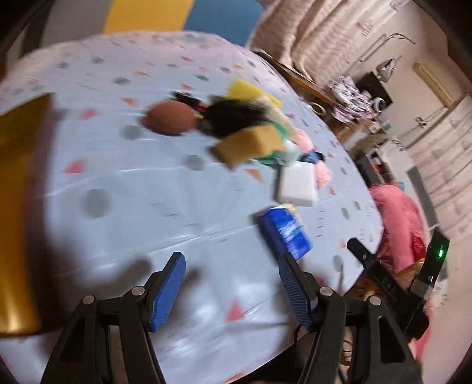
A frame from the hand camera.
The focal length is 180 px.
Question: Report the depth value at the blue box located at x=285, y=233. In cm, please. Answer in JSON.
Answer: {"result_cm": 21.9}

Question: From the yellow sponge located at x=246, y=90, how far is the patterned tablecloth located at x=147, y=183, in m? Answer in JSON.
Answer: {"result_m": 0.254}

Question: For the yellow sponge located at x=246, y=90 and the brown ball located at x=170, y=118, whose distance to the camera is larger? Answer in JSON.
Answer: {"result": "yellow sponge"}

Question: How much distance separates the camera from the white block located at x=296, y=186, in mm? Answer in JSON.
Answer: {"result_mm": 282}

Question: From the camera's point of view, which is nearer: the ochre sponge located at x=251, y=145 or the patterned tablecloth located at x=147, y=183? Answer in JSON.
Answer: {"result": "patterned tablecloth"}

